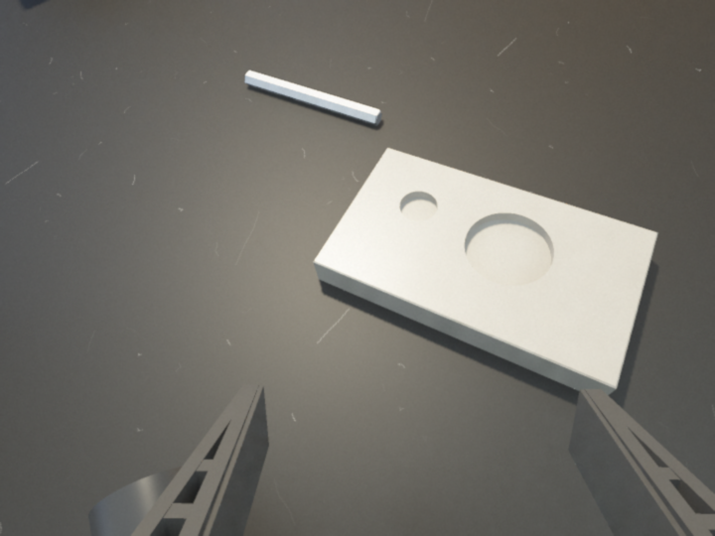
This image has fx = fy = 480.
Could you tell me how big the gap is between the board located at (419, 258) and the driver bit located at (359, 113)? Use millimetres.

25

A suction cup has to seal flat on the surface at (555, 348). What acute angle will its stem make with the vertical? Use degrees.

0

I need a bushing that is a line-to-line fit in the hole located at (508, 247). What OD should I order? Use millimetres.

30

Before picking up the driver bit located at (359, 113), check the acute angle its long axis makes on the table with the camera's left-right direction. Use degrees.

29

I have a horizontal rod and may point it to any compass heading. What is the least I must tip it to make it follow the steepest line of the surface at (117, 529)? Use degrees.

13

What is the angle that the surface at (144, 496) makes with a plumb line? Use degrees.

75

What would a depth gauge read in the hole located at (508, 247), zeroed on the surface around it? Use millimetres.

4

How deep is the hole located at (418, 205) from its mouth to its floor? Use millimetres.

3

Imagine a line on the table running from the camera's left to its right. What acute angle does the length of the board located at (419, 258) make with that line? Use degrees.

28

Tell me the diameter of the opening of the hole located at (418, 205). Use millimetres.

14

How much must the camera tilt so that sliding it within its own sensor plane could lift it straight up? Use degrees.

59

